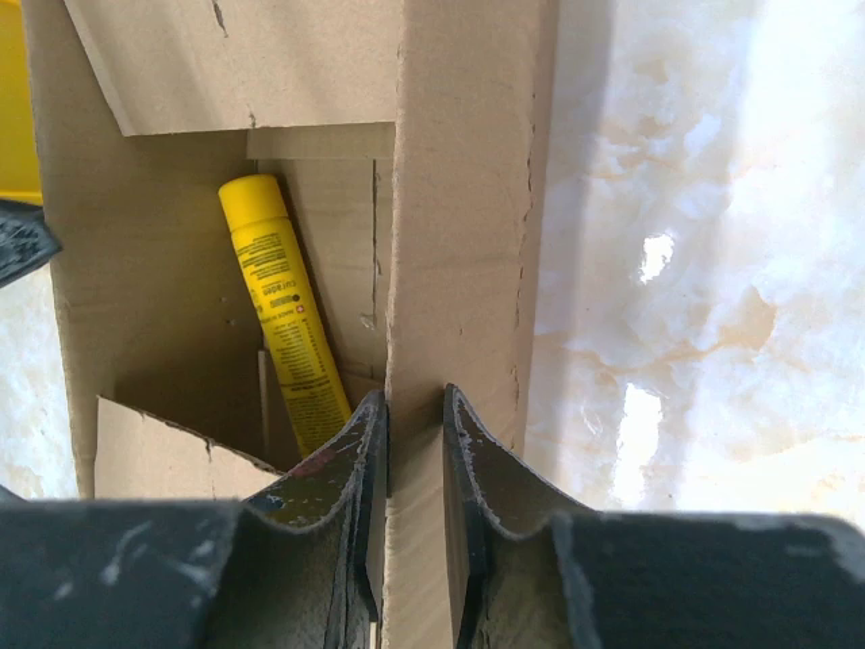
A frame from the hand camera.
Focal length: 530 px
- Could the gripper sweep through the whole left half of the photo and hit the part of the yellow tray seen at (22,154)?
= yes
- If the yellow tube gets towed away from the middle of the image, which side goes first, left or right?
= left
